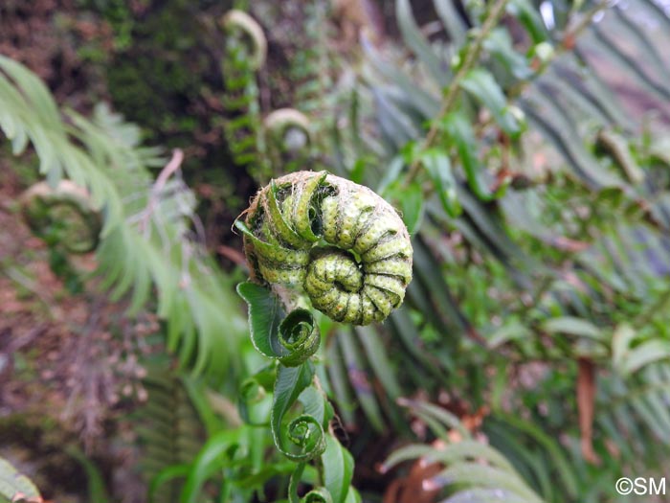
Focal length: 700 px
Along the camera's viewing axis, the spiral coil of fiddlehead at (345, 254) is 13.8 cm out.
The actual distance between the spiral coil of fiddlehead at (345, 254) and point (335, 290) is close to 0.8 cm.
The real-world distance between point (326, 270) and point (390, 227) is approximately 1.5 cm.
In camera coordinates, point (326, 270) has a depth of 13.5 cm.
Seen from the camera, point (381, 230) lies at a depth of 13.3 cm.
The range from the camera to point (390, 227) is 13.4 cm.
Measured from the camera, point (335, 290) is 13.5 cm away.
